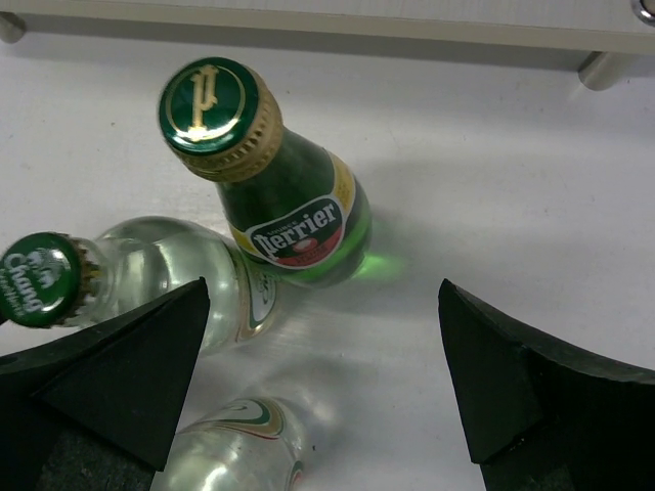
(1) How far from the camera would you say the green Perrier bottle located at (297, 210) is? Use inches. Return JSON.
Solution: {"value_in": 5.4}
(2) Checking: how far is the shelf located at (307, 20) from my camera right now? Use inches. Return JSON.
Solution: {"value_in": 9.3}
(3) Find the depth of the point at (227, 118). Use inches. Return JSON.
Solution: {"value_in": 3.5}
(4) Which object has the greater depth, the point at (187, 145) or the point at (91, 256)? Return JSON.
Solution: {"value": "point at (91, 256)"}
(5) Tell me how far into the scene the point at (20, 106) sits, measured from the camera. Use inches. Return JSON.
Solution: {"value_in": 12.6}
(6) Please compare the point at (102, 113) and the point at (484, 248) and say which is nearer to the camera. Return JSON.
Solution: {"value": "point at (484, 248)"}
